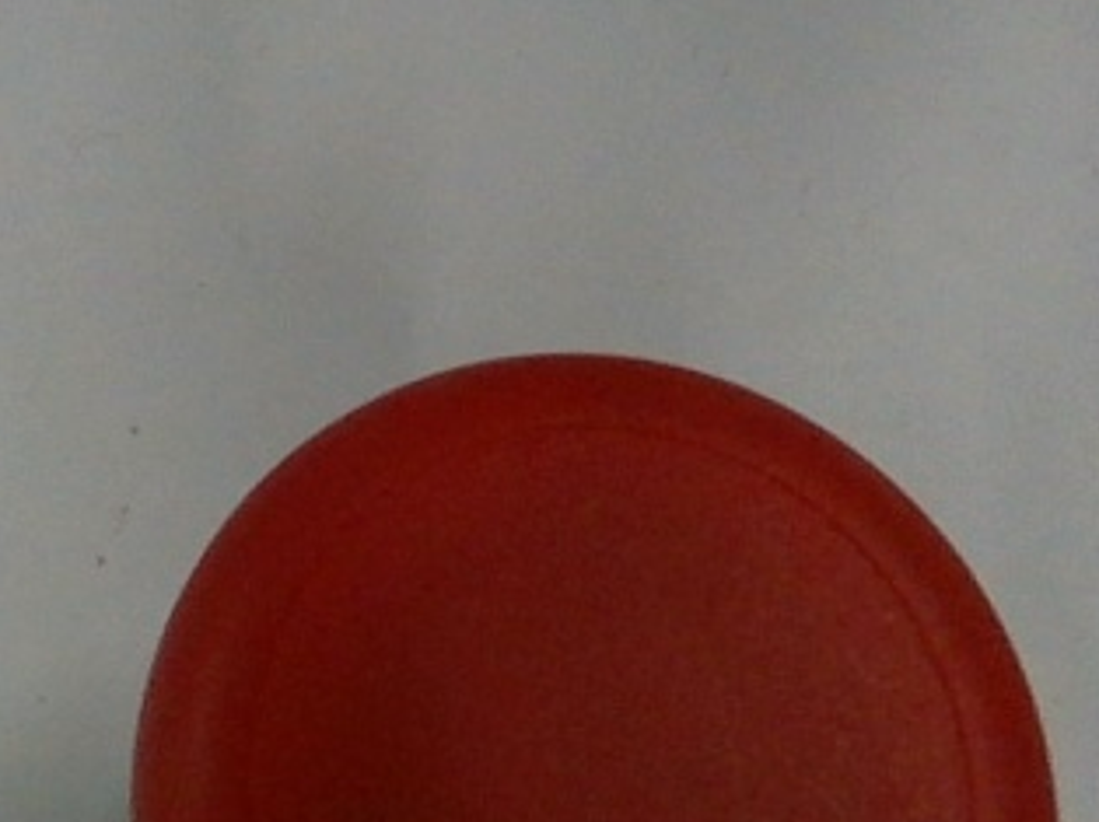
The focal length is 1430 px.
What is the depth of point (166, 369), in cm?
14.9
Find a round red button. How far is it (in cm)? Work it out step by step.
Location: (593, 785)
Edges: (134, 790), (1051, 790)
Apparent size = 1051 − 134 = 917 px
Actual size ≈ 4.0 cm
Depth = focal length × actual size / apparent size = 1430 × 4.0 / 917 = 6.2 cm
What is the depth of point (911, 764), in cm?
6.3
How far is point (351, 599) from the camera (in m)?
0.065
